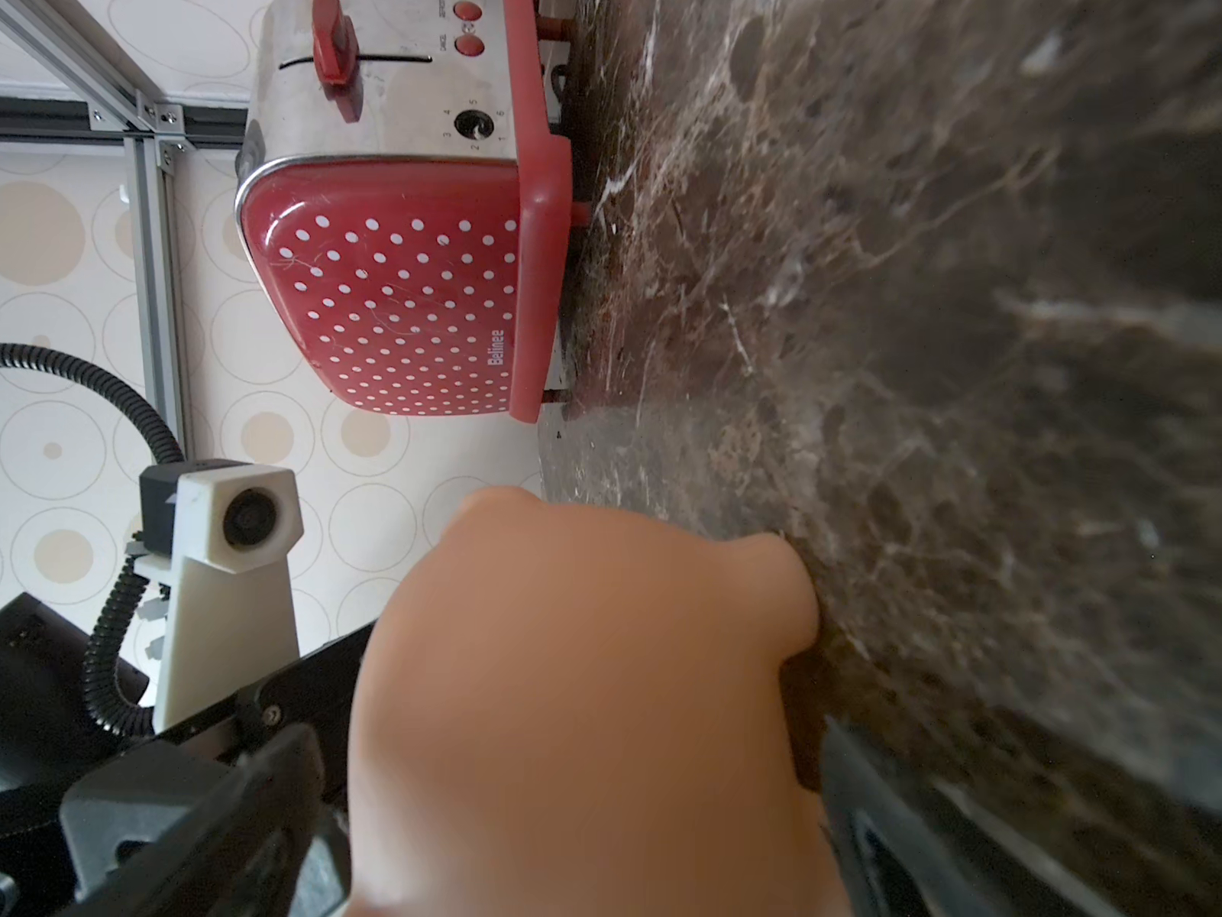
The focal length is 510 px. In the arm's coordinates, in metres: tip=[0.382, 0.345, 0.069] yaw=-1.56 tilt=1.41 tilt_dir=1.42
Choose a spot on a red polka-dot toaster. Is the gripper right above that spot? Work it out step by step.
Red polka-dot toaster: pixel (402, 163)
Spot straight below the gripper: (847, 711)
Gap right in the picture ≈ -0.218 m
Gap up in the picture ≈ 0.128 m
Picture right, in the arm's axes = (cos(yaw), sin(yaw)) = (cos(-1.56), sin(-1.56)) = (0.011, -1.000)
Picture up, in the arm's axes = (-sin(yaw), cos(yaw)) = (1.000, 0.011)
Move = gap right × picture right + gap up × picture up = -0.218 × (0.011, -1.000) + 0.128 × (1.000, 0.011) = (0.126, 0.219) m
New position = tip + move = (0.382, 0.345) + (0.126, 0.219) = (0.508, 0.564) m
Length of the move = √(0.126² + 0.219²) = 0.253 m
Lined up (within 0.02 m)? 0.253 ≥ 0.02, so no
